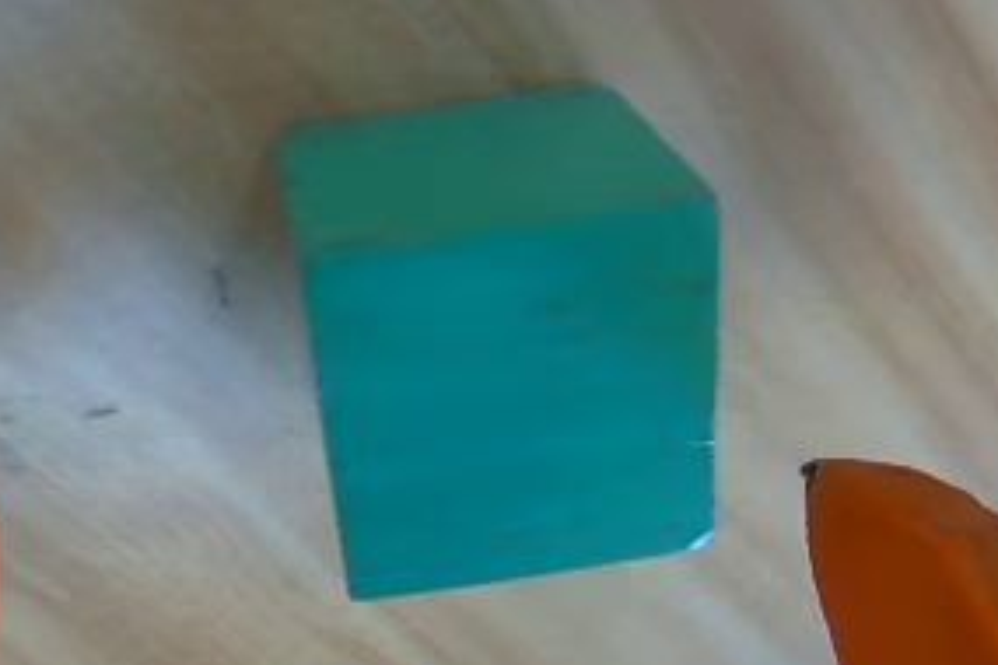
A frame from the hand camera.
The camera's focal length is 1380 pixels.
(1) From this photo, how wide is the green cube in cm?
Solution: 4.0 centimeters or so.
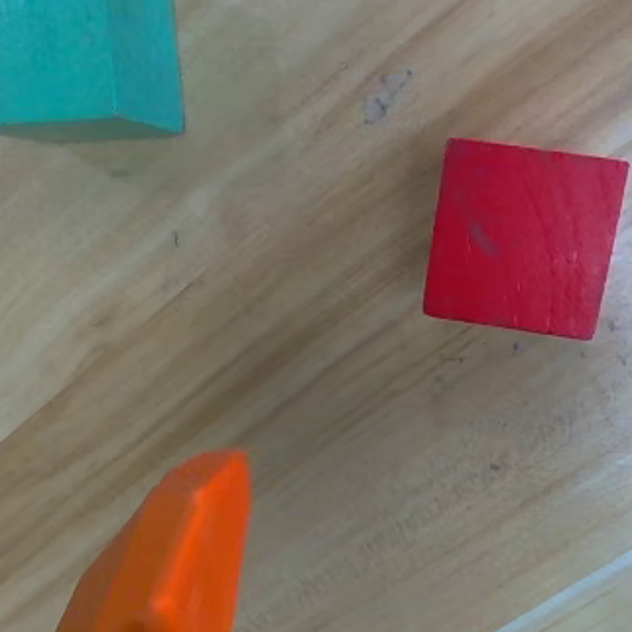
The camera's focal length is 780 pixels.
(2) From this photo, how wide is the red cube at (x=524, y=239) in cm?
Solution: 4.0 centimeters or so.
